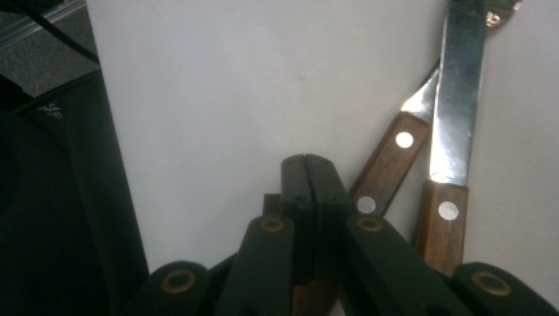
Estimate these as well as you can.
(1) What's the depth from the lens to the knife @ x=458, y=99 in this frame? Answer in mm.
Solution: 105
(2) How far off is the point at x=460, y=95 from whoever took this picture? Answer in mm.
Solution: 106
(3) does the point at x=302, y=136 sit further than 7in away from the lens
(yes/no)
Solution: No
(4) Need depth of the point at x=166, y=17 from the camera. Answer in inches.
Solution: 5.6
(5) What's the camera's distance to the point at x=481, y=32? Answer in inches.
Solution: 4.3
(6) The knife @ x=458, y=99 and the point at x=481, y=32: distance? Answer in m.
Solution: 0.030
